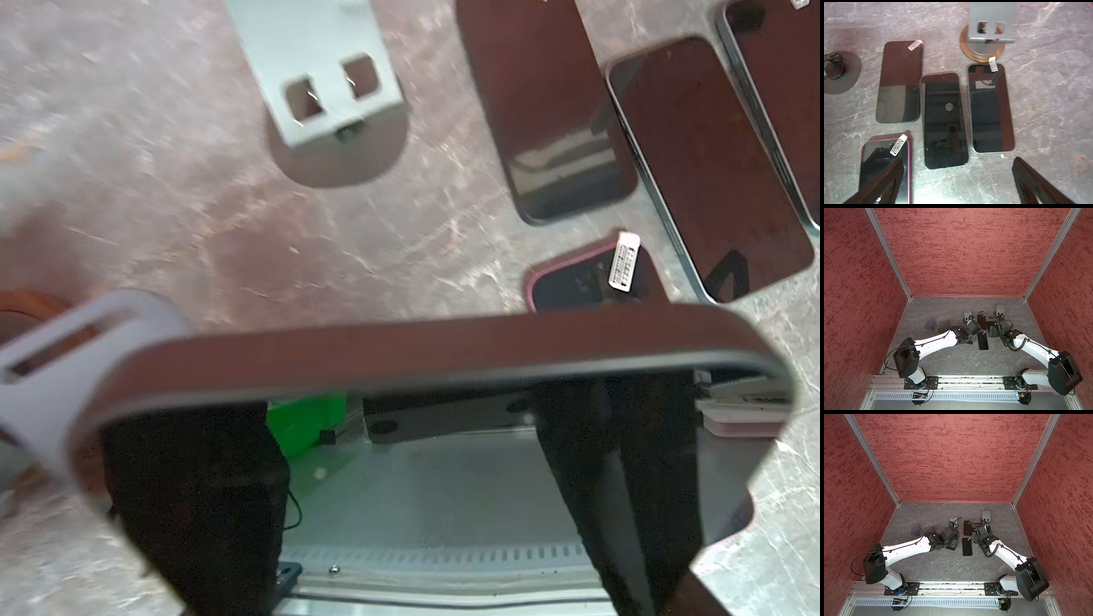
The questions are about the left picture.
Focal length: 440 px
Input: Nearer to camera: the point at (277, 100), or the point at (496, 133)?
Output: the point at (277, 100)
Input: Find the distance between the point at (802, 233) and the camera. Use mm.
Output: 228 mm
Input: How much more distant from the viewpoint is the pink-cased phone at (574, 276) than the point at (259, 28)? Use mm.
Output: 39 mm
Input: Please tell me the depth of the point at (745, 192) as seen from the camera. Use mm.
Output: 234 mm
Input: Estimate how far from the lens the point at (9, 156) is. Use mm.
Output: 268 mm
Input: If I'm looking through this camera, how far away is the point at (49, 180)? Use mm.
Output: 265 mm
